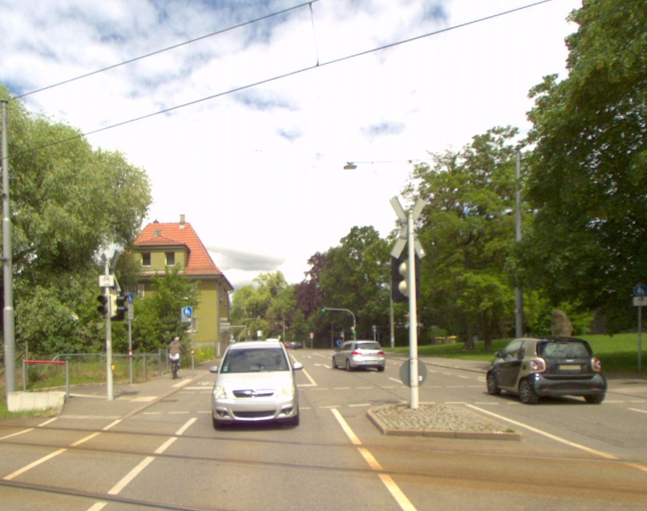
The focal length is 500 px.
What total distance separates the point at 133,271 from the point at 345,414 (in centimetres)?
2919

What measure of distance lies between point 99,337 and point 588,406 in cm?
2439

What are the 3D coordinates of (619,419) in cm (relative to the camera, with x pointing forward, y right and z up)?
(857, 492, -279)

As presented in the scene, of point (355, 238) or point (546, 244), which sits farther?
point (355, 238)

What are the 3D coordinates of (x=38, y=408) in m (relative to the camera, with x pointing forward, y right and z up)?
(12.90, -8.21, -4.31)

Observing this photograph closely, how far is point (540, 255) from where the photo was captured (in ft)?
66.0

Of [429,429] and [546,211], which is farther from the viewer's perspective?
[546,211]

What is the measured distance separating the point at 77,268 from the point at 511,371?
2531 centimetres

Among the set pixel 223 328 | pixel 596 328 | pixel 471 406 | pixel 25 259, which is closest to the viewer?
pixel 471 406

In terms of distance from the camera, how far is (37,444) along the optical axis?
317 inches

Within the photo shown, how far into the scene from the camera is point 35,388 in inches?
638

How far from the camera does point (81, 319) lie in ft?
87.9

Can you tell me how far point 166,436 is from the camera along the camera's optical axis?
8.70m

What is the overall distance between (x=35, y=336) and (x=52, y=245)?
5.18 m

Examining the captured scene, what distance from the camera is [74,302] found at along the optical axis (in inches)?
1066

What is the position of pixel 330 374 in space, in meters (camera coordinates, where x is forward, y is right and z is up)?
(17.58, 0.23, -4.32)

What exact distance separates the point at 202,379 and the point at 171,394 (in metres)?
5.12

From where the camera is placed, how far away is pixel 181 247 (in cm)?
4086

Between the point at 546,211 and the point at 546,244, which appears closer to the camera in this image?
the point at 546,244

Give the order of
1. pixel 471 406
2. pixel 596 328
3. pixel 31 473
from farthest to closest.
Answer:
pixel 596 328
pixel 471 406
pixel 31 473

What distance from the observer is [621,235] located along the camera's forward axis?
842 inches

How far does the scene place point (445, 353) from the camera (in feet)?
107

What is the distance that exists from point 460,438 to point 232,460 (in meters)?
3.39
